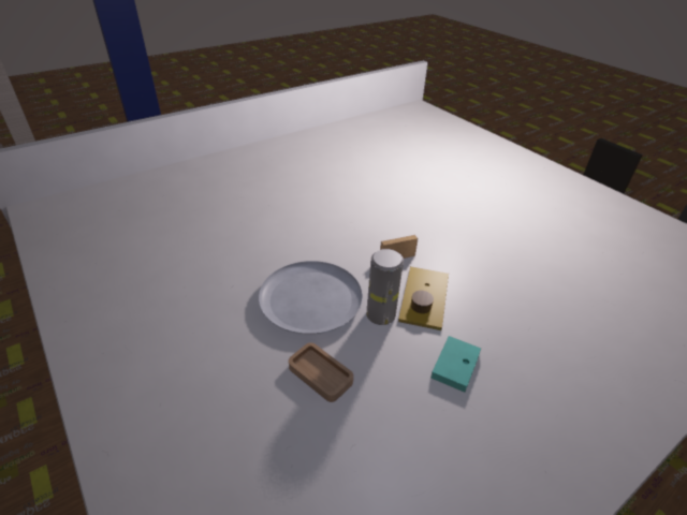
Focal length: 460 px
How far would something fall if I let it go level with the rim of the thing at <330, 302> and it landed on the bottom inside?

1.3 centimeters

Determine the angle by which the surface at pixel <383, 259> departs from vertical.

90 deg

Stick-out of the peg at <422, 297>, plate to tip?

2.1 centimeters

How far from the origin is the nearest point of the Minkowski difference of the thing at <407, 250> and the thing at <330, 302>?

8.2 centimeters

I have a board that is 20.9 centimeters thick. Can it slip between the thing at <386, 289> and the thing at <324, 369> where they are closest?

No

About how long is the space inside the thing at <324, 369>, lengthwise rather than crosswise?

8.7 centimeters

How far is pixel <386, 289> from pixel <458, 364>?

16.3 centimeters

